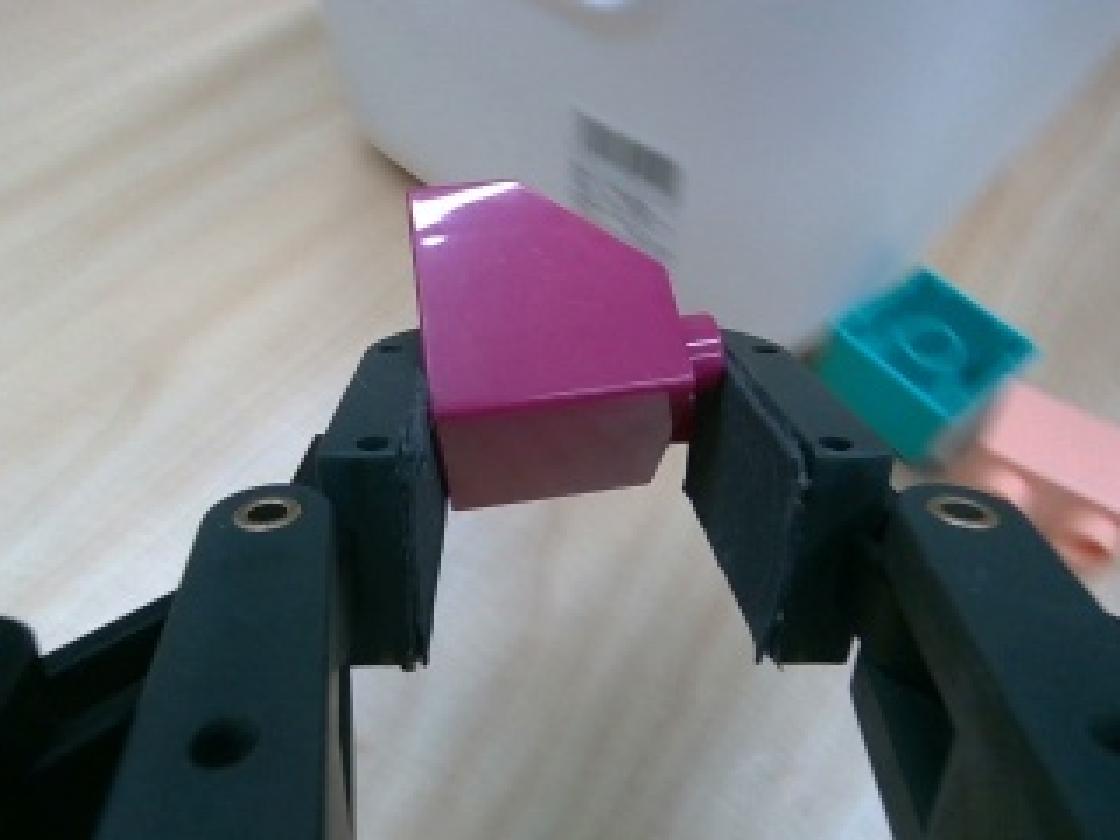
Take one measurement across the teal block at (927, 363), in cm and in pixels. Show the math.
True size ≈ 3.4 cm
Opposite edges: (866, 305), (978, 410)
Apparent size = √((978 - 866)² + (410 - 305)²) = 154 px
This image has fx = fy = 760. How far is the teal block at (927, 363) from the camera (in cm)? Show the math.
Distance = focal length · true size / apparent size = 760 · 3.4 / 154 = 16.8 cm
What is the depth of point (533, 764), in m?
0.142
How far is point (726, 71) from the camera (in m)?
0.120
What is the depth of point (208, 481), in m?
0.178
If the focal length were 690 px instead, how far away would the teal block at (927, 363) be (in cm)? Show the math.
Distance = focal length · true size / apparent size = 690 · 3.4 / 154 = 15.2 cm
